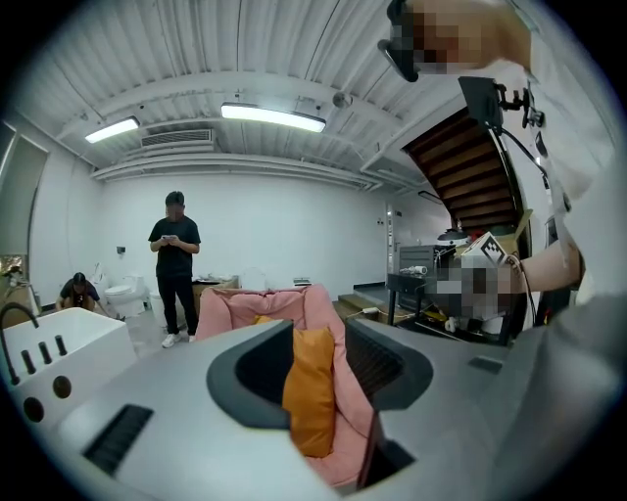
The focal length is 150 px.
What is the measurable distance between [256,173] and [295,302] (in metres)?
2.613

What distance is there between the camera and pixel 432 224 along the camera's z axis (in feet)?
13.108

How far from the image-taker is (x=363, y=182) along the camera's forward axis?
2.772 metres

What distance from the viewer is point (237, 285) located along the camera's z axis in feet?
7.154

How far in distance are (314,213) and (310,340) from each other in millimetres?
2485

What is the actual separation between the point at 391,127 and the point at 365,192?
1750 millimetres

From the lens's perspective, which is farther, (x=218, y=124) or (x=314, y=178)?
(x=314, y=178)

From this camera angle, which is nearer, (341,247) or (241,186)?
(241,186)

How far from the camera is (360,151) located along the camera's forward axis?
2255 millimetres

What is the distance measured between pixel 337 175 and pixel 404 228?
2.307 meters

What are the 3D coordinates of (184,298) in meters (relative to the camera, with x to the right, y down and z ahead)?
(-1.386, 0.531, 1.207)

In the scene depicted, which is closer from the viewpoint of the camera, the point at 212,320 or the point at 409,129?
the point at 212,320

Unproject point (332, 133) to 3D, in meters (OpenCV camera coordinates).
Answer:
(0.251, -1.792, 1.945)

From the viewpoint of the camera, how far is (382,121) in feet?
4.717

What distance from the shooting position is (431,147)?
5.387 feet

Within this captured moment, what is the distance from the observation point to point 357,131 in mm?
1869

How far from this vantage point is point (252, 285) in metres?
2.134
